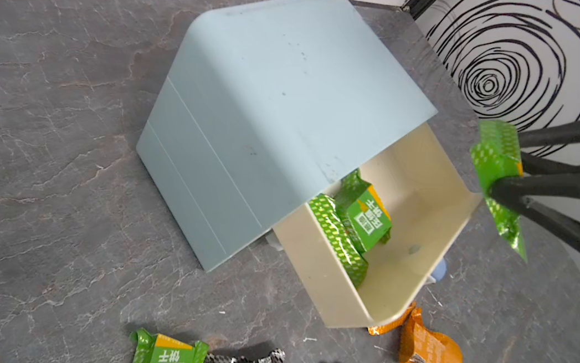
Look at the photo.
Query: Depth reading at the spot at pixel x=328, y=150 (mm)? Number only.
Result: 238
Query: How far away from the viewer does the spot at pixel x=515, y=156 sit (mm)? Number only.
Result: 272
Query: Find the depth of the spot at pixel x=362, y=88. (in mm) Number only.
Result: 289
